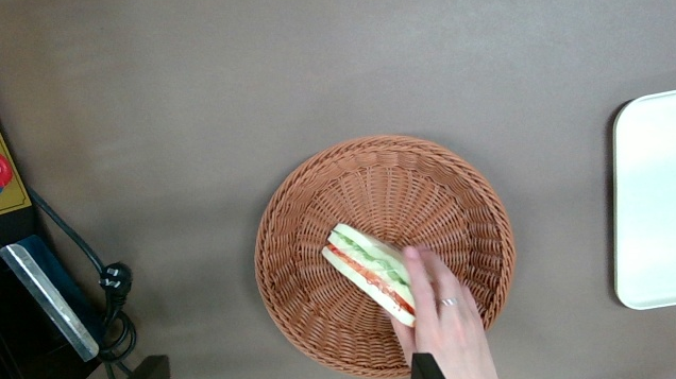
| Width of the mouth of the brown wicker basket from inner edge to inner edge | 271 mm |
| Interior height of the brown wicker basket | 43 mm |
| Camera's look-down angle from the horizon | 79° |
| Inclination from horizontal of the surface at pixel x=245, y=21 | 0° |
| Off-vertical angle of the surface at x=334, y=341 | 31° |
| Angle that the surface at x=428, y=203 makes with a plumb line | 85° |
